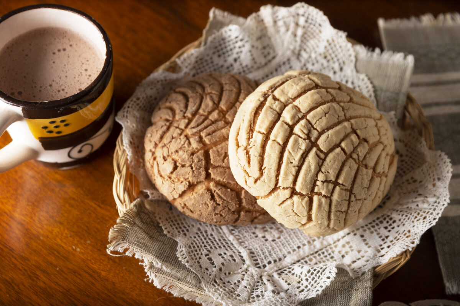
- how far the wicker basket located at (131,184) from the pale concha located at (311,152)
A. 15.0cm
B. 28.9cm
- A
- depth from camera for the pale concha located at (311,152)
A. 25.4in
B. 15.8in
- B
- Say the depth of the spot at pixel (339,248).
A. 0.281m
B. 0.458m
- B
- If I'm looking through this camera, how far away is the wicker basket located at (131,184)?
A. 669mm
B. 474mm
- B
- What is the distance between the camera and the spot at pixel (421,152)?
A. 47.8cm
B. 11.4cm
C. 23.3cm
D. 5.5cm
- A
